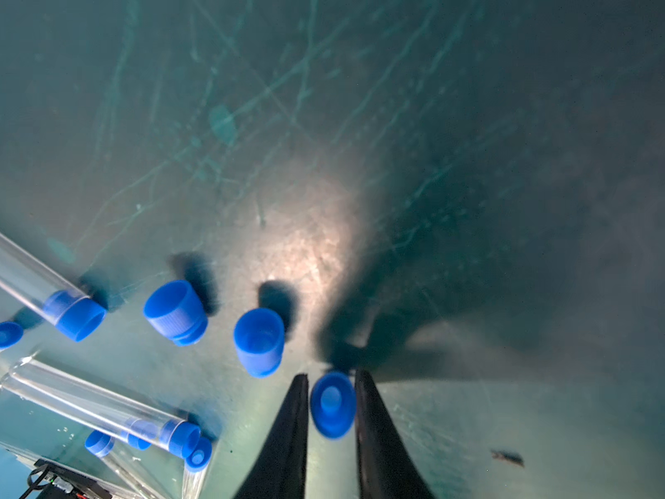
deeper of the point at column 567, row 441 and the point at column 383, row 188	the point at column 567, row 441
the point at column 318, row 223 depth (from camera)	7.1 cm
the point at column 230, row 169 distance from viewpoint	7.0 cm
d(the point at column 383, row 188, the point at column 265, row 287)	5.0 cm
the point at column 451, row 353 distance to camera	8.2 cm
